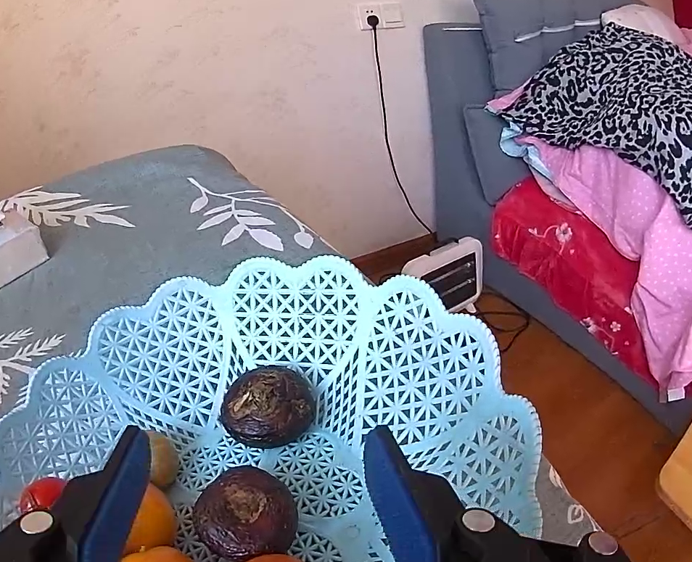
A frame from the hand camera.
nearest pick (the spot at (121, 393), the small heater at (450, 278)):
the spot at (121, 393)
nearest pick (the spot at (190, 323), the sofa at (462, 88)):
the spot at (190, 323)
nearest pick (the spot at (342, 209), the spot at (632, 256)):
the spot at (632, 256)
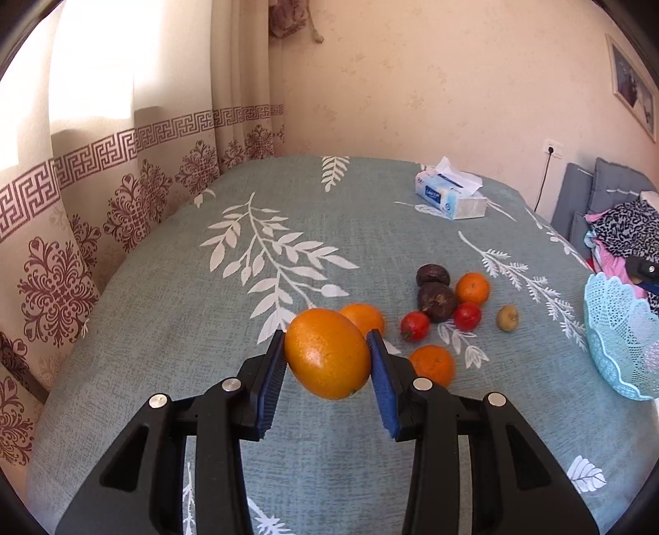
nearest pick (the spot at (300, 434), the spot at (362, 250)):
the spot at (300, 434)
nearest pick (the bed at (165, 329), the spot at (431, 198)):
the bed at (165, 329)
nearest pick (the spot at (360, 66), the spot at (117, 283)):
the spot at (117, 283)
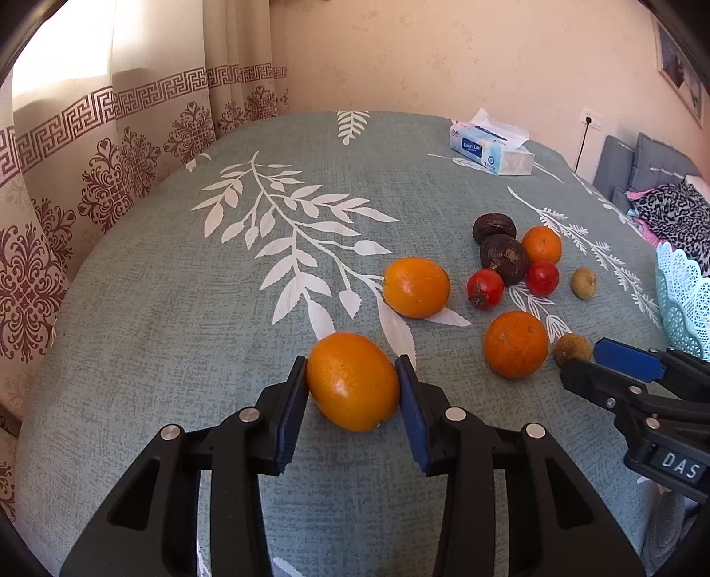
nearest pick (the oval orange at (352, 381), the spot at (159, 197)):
the oval orange at (352, 381)
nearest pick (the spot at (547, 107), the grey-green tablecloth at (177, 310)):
the grey-green tablecloth at (177, 310)
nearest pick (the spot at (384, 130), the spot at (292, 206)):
the spot at (292, 206)
